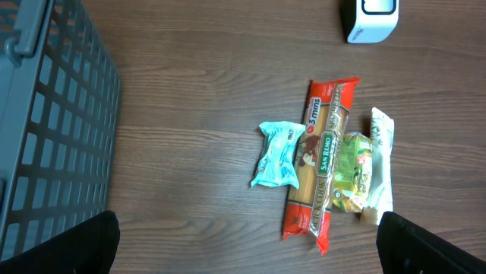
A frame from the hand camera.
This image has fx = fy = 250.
Right now, the grey basket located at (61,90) is 24 centimeters from the gripper tips.
